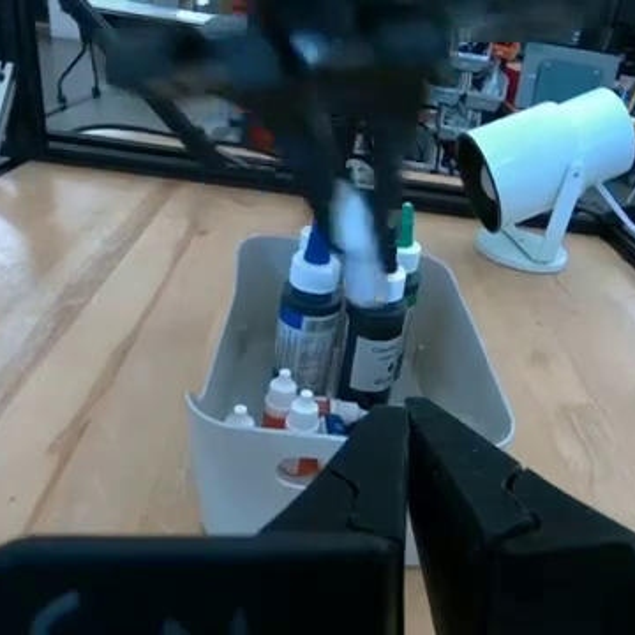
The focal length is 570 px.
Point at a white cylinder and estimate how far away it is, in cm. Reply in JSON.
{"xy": [554, 159], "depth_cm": 54.4}
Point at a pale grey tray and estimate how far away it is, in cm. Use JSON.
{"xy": [237, 454], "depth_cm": 22.7}
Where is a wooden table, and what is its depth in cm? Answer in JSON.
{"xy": [13, 353], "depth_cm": 36.5}
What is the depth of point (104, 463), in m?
0.299
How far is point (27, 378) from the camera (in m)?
0.347
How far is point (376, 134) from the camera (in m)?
0.224
